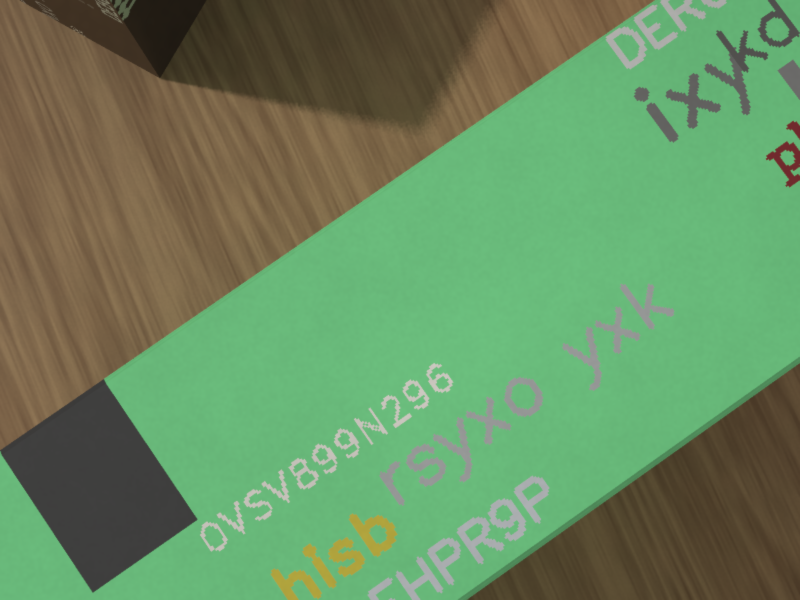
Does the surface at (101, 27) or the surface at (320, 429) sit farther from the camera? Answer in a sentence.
It would be the surface at (101, 27).
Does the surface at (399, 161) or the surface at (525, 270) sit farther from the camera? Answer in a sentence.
It would be the surface at (399, 161).
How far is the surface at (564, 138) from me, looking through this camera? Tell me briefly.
20.4 cm.
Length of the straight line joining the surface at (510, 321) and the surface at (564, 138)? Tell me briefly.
About 2.7 cm apart.
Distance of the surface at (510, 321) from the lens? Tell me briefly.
20.1 cm, roughly.
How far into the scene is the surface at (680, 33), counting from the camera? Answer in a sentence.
I'd estimate 20.6 cm.
